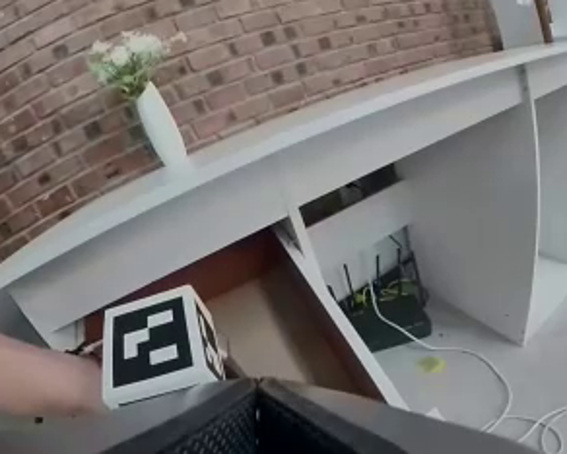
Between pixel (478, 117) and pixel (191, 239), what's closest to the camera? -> pixel (191, 239)
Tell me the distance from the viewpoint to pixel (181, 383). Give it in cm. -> ~14.7 cm
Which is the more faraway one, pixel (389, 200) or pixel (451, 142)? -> pixel (389, 200)
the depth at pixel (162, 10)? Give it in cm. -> ~65.5 cm
